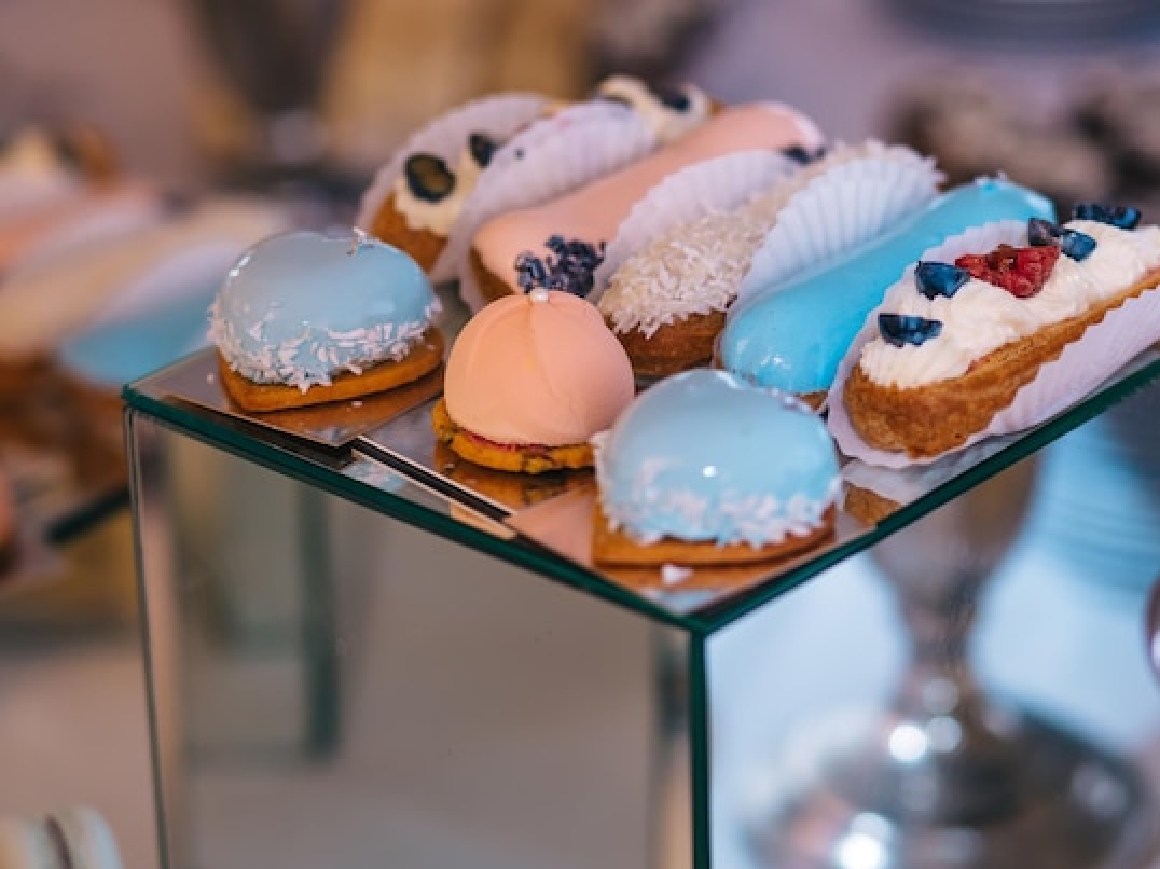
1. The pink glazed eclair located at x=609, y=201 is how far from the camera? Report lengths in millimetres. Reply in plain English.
In camera coordinates, the pink glazed eclair located at x=609, y=201 has a depth of 726 millimetres.
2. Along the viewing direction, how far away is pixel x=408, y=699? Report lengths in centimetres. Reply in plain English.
Looking through the camera, pixel x=408, y=699 is about 74.3 centimetres away.
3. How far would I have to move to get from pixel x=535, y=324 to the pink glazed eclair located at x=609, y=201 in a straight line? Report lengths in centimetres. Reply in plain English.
The distance separating pixel x=535, y=324 and the pink glazed eclair located at x=609, y=201 is roughly 8.9 centimetres.
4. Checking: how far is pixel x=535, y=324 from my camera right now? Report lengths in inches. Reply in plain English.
The z-distance from the camera to pixel x=535, y=324 is 25.5 inches.
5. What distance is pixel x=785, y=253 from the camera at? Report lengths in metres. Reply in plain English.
Relative to the camera, pixel x=785, y=253 sits at a depth of 0.686 metres.
